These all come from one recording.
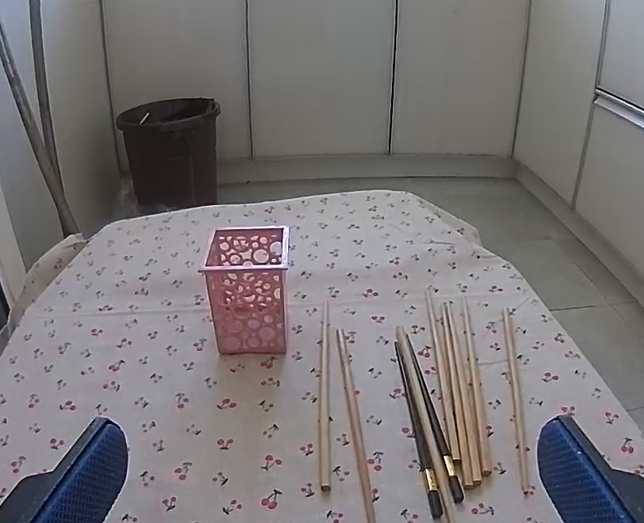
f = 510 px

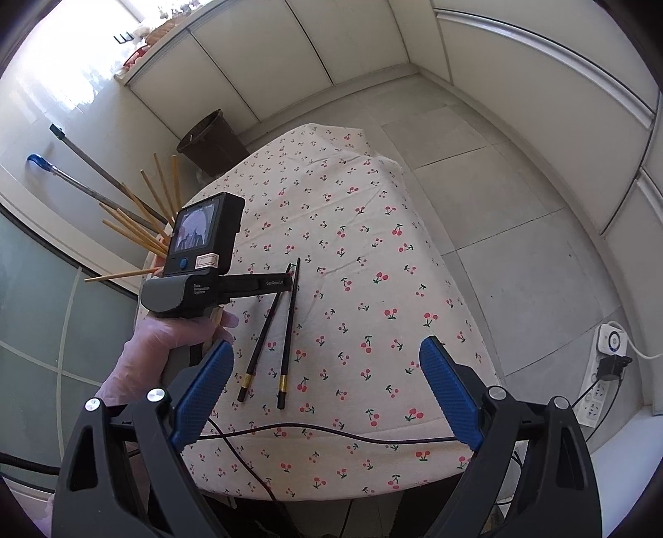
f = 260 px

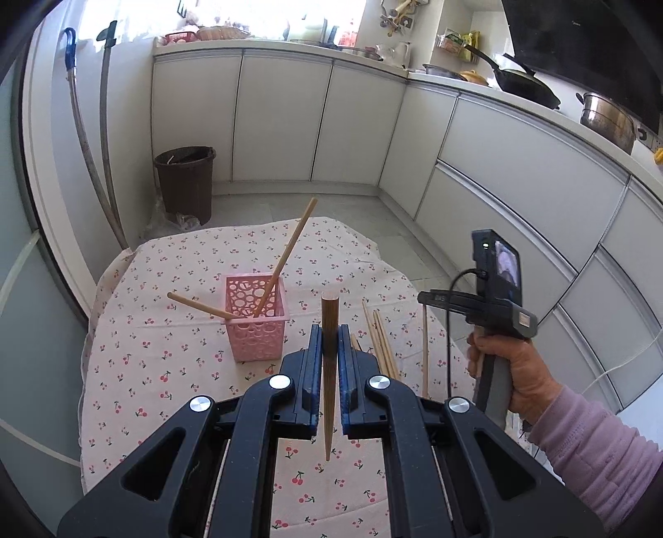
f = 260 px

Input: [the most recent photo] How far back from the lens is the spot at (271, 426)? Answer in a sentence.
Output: The spot at (271, 426) appears at a camera distance of 0.066 meters.
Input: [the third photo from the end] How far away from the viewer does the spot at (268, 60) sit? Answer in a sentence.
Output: From the lens, the spot at (268, 60) is about 1.311 meters away.
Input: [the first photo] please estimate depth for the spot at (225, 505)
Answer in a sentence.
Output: The camera's distance to the spot at (225, 505) comes out to 0.338 meters.
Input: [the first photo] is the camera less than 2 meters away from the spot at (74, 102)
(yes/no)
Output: yes
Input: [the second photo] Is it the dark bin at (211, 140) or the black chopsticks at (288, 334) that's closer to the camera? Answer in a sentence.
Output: Out of the dark bin at (211, 140) and the black chopsticks at (288, 334), closest to the camera is the black chopsticks.
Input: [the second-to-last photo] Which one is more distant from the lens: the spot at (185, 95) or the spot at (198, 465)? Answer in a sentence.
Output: Measured from the camera, the farther of the spot at (185, 95) and the spot at (198, 465) is the spot at (185, 95).
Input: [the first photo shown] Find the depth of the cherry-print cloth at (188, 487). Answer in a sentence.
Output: The picture puts the cherry-print cloth at (188, 487) at a depth of 0.351 meters.
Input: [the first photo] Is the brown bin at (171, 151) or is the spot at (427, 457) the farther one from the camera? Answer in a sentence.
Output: Of the two, the brown bin at (171, 151) and the spot at (427, 457), the farther is the brown bin at (171, 151).
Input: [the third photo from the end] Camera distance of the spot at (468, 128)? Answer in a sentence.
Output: The range from the camera to the spot at (468, 128) is 1.471 meters.
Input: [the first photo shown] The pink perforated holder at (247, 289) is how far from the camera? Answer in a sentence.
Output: Relative to the camera, the pink perforated holder at (247, 289) sits at a depth of 0.449 meters.
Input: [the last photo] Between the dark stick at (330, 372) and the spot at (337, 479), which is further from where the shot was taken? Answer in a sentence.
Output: Comparing the dark stick at (330, 372) and the spot at (337, 479), the more distant object is the spot at (337, 479).
